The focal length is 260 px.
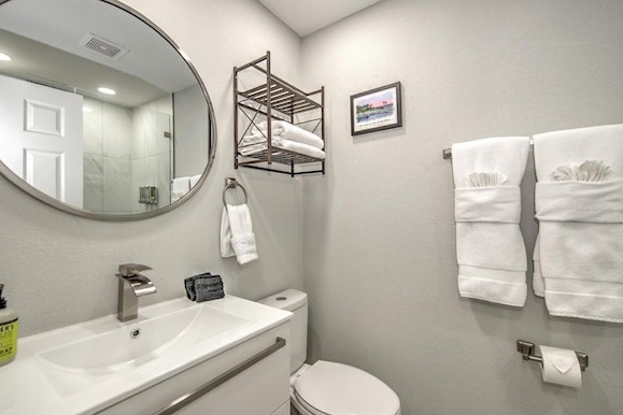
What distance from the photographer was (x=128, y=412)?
52cm

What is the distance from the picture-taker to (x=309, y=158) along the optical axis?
1.50 metres

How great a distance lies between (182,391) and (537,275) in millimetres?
1316

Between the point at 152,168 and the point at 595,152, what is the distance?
1.64m

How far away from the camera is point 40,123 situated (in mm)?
770

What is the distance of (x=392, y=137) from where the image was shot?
1463 millimetres

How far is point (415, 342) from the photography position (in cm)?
137

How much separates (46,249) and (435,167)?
5.10 feet

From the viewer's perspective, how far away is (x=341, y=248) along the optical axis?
1608 millimetres

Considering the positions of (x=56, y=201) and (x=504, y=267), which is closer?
(x=56, y=201)

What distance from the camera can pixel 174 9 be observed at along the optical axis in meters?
1.11

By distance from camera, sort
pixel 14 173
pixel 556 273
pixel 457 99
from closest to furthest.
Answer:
pixel 14 173
pixel 556 273
pixel 457 99

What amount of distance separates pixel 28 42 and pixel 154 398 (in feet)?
3.48

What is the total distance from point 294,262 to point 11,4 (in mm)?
1536

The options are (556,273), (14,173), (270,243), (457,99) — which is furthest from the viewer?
(270,243)

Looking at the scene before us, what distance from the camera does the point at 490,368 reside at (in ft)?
3.90

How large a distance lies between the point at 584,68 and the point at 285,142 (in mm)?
1220

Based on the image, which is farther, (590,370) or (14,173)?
(590,370)

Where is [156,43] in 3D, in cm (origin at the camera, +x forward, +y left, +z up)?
(105, 62, 65)

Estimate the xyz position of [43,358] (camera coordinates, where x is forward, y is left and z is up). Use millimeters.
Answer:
(648, 691, -390)

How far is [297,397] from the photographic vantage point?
1.17 m

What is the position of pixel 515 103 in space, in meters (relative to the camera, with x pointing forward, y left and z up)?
(1.17, -0.88, 0.45)

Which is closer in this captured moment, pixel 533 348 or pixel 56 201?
pixel 56 201
